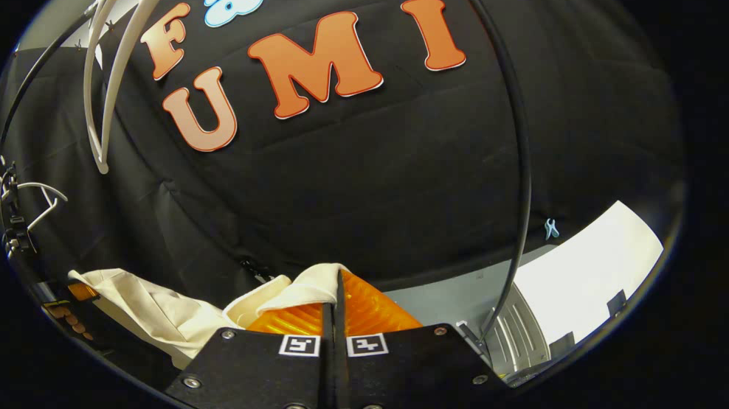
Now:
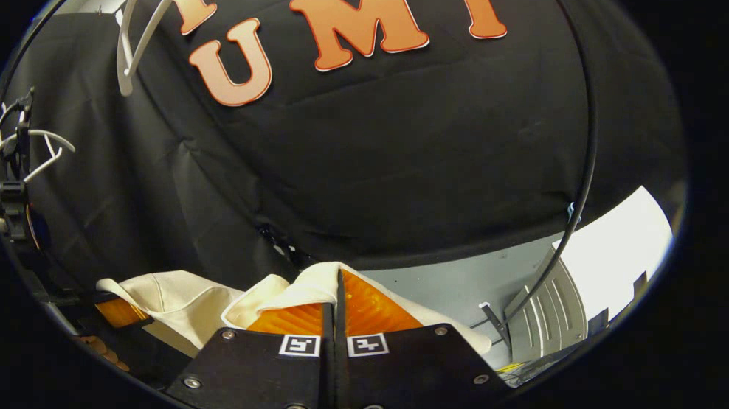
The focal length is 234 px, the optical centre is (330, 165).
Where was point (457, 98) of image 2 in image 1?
[415, 134]
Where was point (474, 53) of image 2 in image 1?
[430, 87]
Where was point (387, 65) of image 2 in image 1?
[344, 109]
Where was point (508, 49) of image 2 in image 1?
[467, 78]
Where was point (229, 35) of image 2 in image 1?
[196, 82]
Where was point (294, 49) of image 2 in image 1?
[255, 95]
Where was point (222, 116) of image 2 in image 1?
[196, 159]
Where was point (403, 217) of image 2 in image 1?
[374, 248]
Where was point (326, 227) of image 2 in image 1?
[302, 258]
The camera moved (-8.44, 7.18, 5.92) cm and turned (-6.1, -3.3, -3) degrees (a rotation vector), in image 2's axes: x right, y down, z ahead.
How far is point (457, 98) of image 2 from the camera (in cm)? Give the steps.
Match in image 1: (415, 134)
Lens distortion: too large to triangulate
Depth ≈ 69.0 cm
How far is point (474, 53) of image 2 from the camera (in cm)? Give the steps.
Match in image 1: (430, 87)
Lens distortion: too large to triangulate
Depth ≈ 59.9 cm
